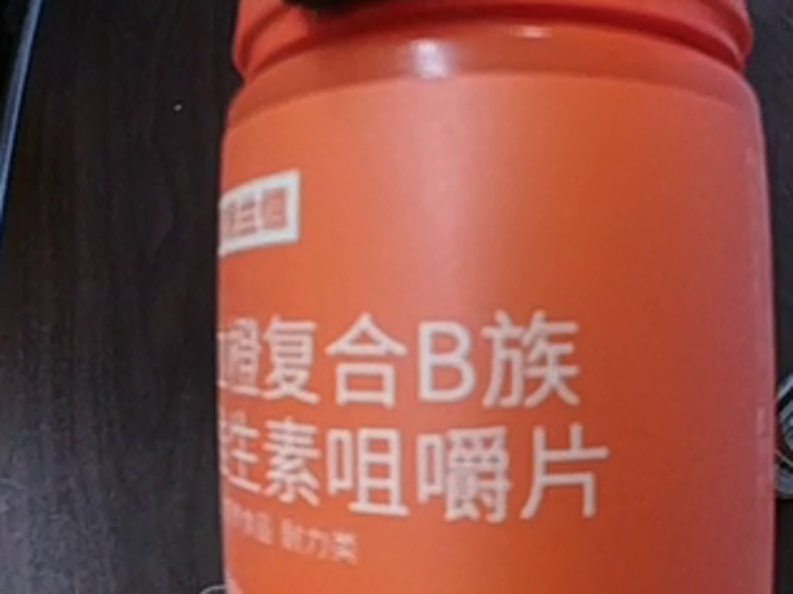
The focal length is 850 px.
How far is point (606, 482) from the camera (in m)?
0.055
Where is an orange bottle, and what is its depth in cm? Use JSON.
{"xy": [498, 339], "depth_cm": 5.6}
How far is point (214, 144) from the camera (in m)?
0.489
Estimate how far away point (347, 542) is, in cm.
5.6
